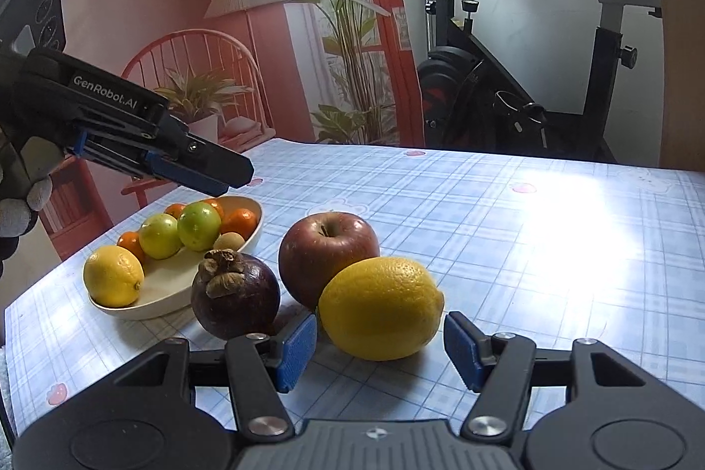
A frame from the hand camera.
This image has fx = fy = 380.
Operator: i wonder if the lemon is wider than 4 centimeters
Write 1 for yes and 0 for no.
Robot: 1
